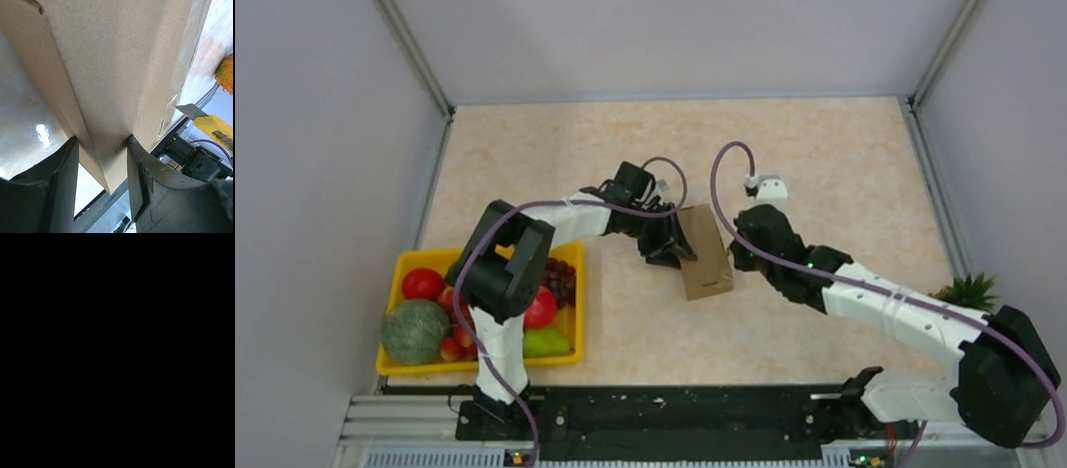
Input: How far does the express box near (127,63) sit to either side of the jaws? [mm]
Output: right 10 millimetres
